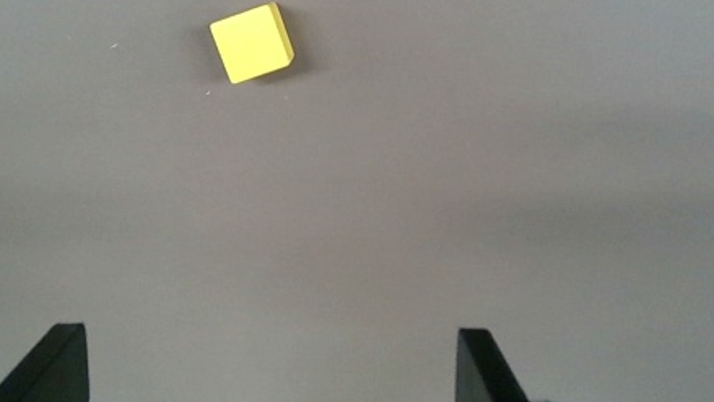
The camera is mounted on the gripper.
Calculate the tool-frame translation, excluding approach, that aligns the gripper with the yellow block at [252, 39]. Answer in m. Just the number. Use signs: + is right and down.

(-0.037, -0.079)

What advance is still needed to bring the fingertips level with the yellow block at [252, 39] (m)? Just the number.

0.324

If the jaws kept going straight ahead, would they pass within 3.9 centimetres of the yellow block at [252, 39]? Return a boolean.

False

